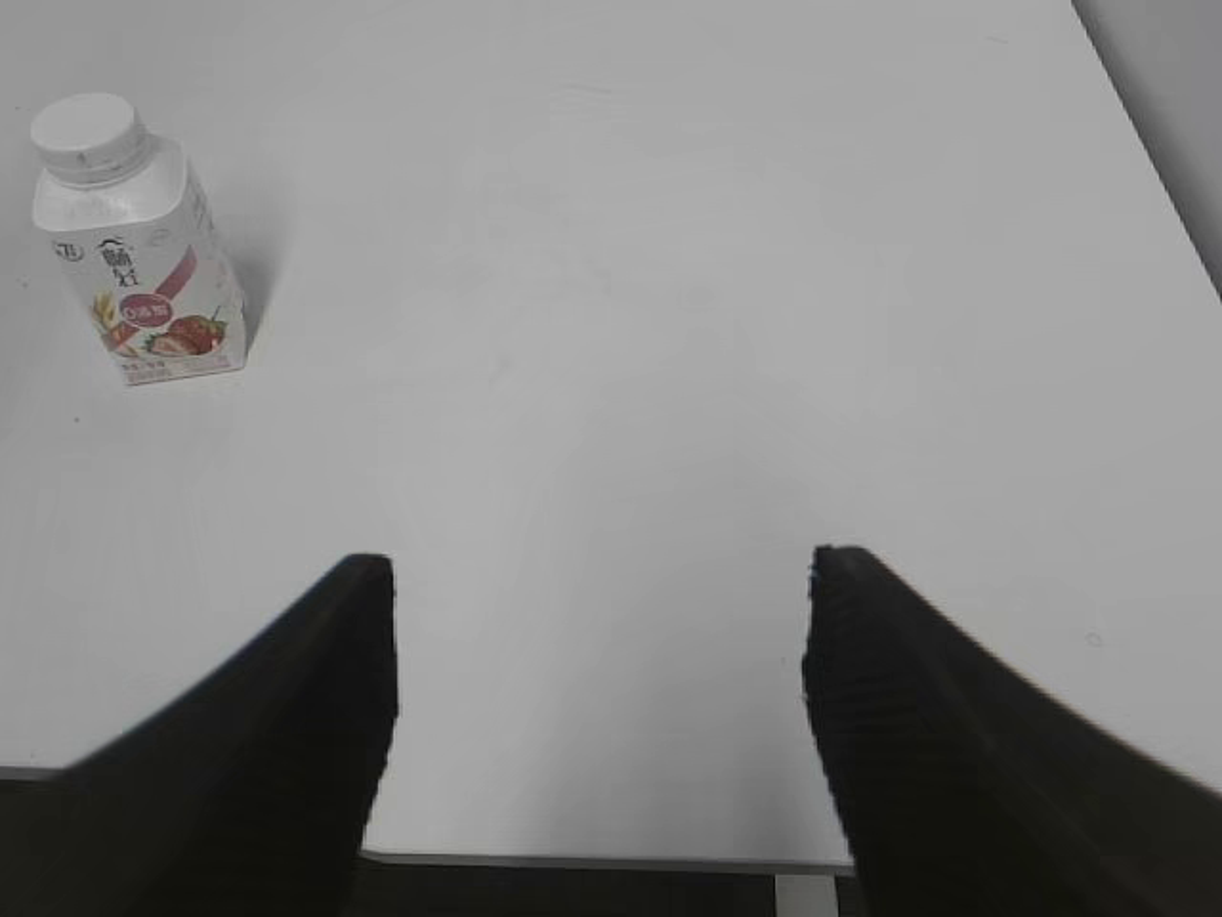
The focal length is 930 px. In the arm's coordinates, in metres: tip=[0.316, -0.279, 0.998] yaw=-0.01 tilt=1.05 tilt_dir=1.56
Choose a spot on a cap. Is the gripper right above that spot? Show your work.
Cap: pixel (86, 128)
Going straight down, the gripper lands: below the image
Error right in the image ≈ -0.185 m
Error up in the image ≈ 0.243 m
Image right, in the arm's axes = (cos(yaw), sin(yaw)) = (cos(-0.01), sin(-0.01)) = (1.000, -0.010)
Image up, in the arm's axes = (-sin(yaw), cos(yaw)) = (0.010, 1.000)
Move = error right × image right + error up × image up = -0.185 × (1.000, -0.010) + 0.243 × (0.010, 1.000) = (-0.183, 0.245) m
Target = tip + move = (0.316, -0.279) + (-0.183, 0.245) = (0.133, -0.034) m
Distance to move = √((-0.183)² + 0.245²) = 0.306 m
Lined up (within 0.02 m)? 0.306 ≥ 0.02, so no
